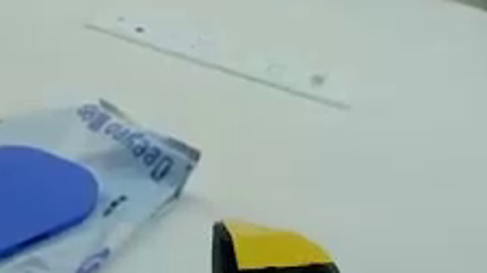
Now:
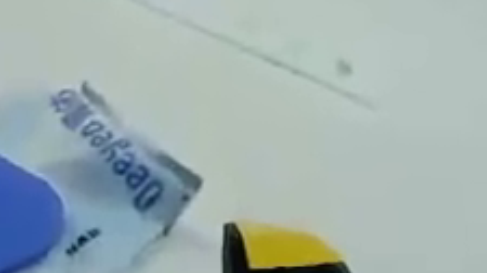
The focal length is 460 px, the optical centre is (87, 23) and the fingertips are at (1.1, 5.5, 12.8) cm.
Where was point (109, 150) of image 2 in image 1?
[128, 140]
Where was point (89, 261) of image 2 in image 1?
[120, 218]
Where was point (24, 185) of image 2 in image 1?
[66, 170]
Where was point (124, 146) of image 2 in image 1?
[139, 136]
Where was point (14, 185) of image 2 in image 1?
[57, 170]
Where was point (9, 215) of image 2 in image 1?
[55, 191]
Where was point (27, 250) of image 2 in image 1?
[72, 213]
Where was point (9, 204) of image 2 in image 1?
[54, 183]
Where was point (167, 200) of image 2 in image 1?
[176, 170]
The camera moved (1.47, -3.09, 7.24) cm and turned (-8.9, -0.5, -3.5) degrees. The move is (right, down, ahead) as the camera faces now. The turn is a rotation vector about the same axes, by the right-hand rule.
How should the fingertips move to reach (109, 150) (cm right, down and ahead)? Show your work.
Same point in image 1: (128, 140)
Lens distortion: small
With the camera's turn undone = (128, 140) rotated by (8.9, 0.5, 3.5) degrees = (126, 69)
Parallax in y = 69 - 150 = -81 px
Pixels from centre = 69 - 23 = 46 px
Depth = (focal length * move down - pixels from centre * move ahead) / parallax = (460 * (-3.09) - 46 * 7.24) / (-81) = (-1421.4 - 333.04) / (-81) = -1754.44 / (-81) = 21.7 cm
Right of the camera ~ 1.1 cm
Down from the camera ~ 6.2 cm
Offset = (right, down, depth) - fingertips = (1.1, 6.2, 21.7) - (1.1, 5.5, 12.8) = (0.0, 0.7, 8.9) cm
Between the fingers? no
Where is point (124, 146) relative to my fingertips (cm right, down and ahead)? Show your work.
Same point in image 1: (139, 136)
Lens distortion: small
With the camera's turn undone = (139, 136) rotated by (8.9, 0.5, 3.5) degrees = (137, 66)
Parallax in y = 66 - 146 = -80 px
Pixels from centre = 66 - 23 = 43 px
Depth = (focal length * move down - pixels from centre * move ahead) / parallax = (460 * (-3.09) - 43 * 7.24) / (-80) = (-1421.4 - 311.32) / (-80) = -1732.72 / (-80) = 21.7 cm
Right of the camera = (x - centre x) * depth / focal length = (124 - 87) * 21.7 / 460 = 1.7 cm
Down from the camera = (y - centre y) * depth / focal length = (146 - 23) * 21.7 / 460 = 5.8 cm
Offset = (right, down, depth) - fingertips = (1.7, 5.8, 21.7) - (1.1, 5.5, 12.8) = (0.6, 0.3, 8.9) cm
Between the fingers? no
